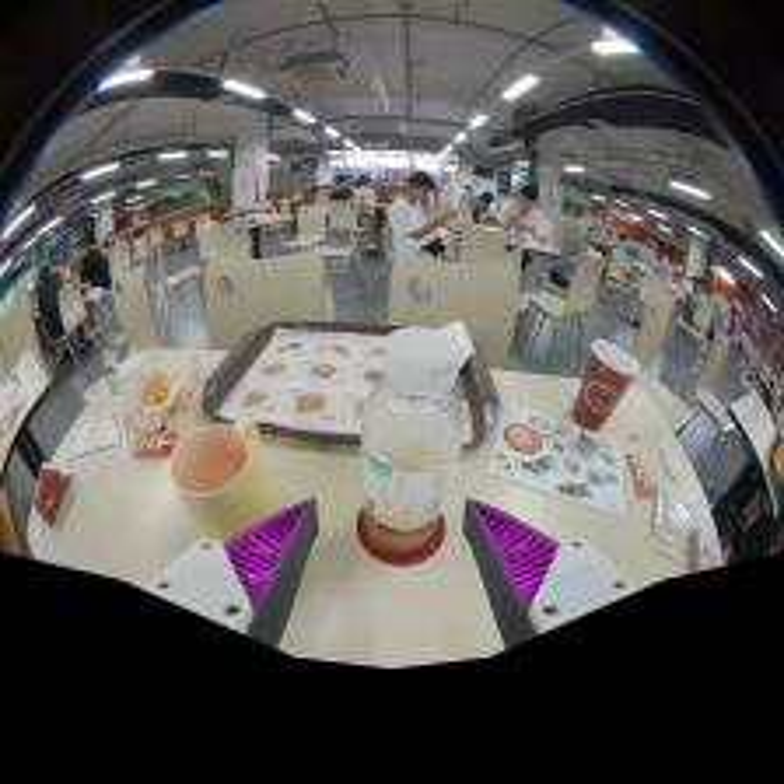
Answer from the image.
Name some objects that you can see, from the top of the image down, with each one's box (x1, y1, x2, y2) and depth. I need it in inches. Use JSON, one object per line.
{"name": "beige chair", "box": [287, 206, 326, 248], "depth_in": 120.1}
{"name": "beige chair", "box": [196, 220, 217, 262], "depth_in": 103.2}
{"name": "beige chair", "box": [214, 220, 256, 266], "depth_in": 68.8}
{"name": "beige chair", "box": [458, 224, 522, 262], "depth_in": 60.3}
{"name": "beige chair", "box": [525, 248, 606, 368], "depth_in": 63.9}
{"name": "beige chair", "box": [388, 252, 522, 368], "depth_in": 28.1}
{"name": "beige chair", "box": [206, 252, 326, 350], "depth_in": 28.0}
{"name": "brown serving tray", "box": [203, 322, 500, 448], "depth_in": 16.3}
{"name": "clear plastic bottle", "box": [364, 329, 466, 556], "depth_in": 6.5}
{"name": "red paper cup", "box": [570, 340, 640, 430], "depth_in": 13.7}
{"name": "yellow cup", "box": [172, 420, 284, 542], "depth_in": 10.9}
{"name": "red ketchup packet", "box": [133, 427, 178, 458], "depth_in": 12.8}
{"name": "red ketchup packet", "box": [626, 455, 654, 497], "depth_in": 12.9}
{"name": "red round coaster", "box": [357, 511, 444, 567], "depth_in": 10.3}

